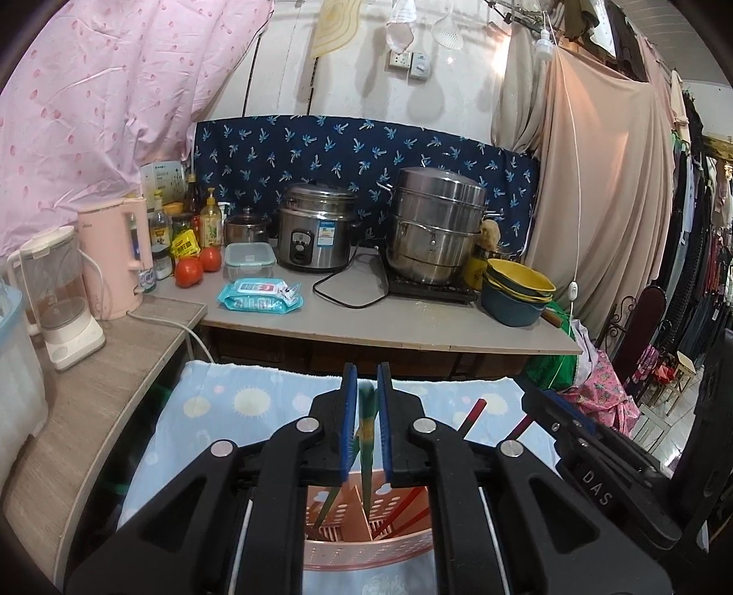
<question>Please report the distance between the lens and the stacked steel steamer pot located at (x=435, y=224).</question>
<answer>The distance from the camera to the stacked steel steamer pot located at (x=435, y=224) comes out to 28.9 inches.</answer>
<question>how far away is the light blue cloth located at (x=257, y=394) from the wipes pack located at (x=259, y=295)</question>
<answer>Straight-line distance, the wipes pack located at (x=259, y=295) to the light blue cloth located at (x=257, y=394): 10.4 inches.</answer>
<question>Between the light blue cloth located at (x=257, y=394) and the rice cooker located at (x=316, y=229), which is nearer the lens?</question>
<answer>In this photo, of the rice cooker located at (x=316, y=229) and the light blue cloth located at (x=257, y=394), the one closer to the camera is the light blue cloth.</answer>
